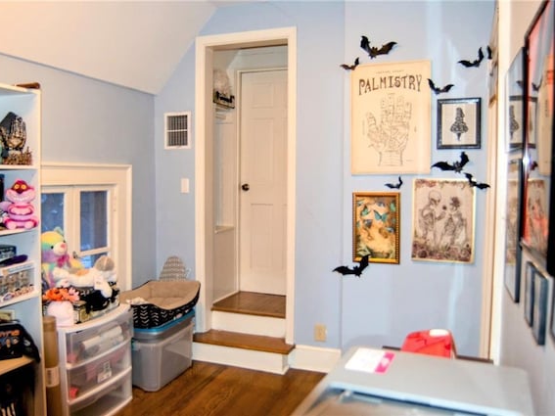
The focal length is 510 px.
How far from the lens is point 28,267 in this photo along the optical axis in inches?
92.2

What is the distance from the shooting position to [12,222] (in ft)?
7.41

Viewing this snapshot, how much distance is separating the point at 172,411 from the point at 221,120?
94.0 inches

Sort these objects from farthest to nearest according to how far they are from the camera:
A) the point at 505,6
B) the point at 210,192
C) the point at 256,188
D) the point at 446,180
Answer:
the point at 256,188
the point at 210,192
the point at 446,180
the point at 505,6

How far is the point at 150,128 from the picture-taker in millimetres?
3725

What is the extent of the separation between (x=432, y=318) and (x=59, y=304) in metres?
2.04

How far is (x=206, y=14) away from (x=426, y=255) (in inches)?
86.2

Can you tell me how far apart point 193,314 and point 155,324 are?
16.9 inches

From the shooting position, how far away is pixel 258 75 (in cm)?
435

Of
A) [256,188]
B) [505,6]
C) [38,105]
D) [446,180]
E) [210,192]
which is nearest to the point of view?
[505,6]

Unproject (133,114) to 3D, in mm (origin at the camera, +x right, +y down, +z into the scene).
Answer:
(-997, -651, 3534)

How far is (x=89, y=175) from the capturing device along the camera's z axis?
3137mm

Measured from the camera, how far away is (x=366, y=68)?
3065 mm

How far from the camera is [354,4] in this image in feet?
9.99

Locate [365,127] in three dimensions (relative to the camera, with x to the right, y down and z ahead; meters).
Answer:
(0.53, -0.48, 3.08)

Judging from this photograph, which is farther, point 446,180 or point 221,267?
point 221,267

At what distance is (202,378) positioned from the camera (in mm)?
3310

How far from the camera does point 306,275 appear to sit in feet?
11.2

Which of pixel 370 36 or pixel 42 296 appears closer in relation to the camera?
pixel 42 296

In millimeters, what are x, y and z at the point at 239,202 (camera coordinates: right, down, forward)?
(-333, -51, 4458)

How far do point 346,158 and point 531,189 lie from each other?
1914 millimetres

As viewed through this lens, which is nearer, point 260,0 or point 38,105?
point 38,105

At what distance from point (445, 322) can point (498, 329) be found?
1154 millimetres
